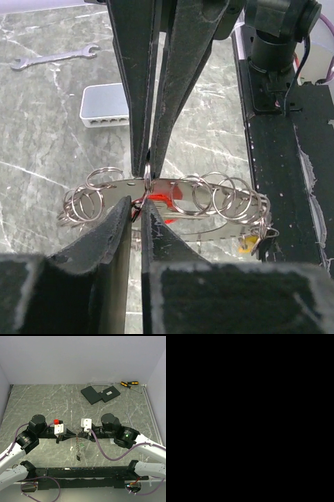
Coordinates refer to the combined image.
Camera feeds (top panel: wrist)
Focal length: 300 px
**Question:** Does the small white box at (x=104, y=115) appear on the left or right relative to the tool tip?
**Answer:** left

**Question:** What is the projected distance from the fingertips to the small white box at (x=104, y=115) along the approach direction in inches? Roughly is fine.
**Answer:** 11 inches

